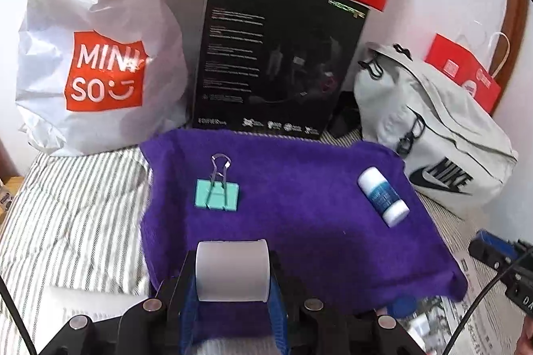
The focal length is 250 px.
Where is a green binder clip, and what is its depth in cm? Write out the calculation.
Pixel: (214, 194)
Endpoints: (197, 179), (235, 183)
Apparent size = sqrt((235 - 197)^2 + (183 - 179)^2) = 38 px
Real size ≈ 3.8 cm
Depth = focal length * real size / apparent size = 250 * 3.8 / 38 = 25.0 cm
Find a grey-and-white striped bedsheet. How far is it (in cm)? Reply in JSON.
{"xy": [71, 227], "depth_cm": 21.4}
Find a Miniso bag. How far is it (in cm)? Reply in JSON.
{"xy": [102, 74], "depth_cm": 19.2}
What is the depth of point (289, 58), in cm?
27.7
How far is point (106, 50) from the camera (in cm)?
17.9
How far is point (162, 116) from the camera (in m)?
0.295
